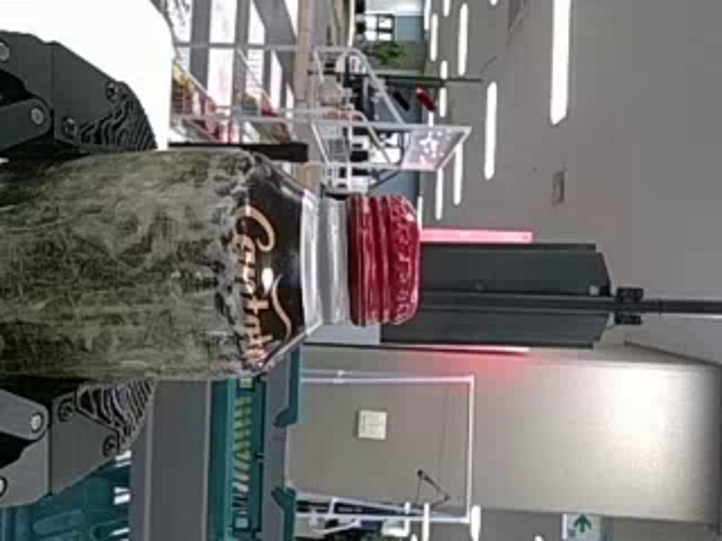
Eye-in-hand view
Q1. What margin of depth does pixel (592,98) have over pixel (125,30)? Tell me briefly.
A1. I'd say 3.13 m.

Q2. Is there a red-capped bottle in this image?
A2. Yes.

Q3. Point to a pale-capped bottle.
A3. I don't see a pale-capped bottle.

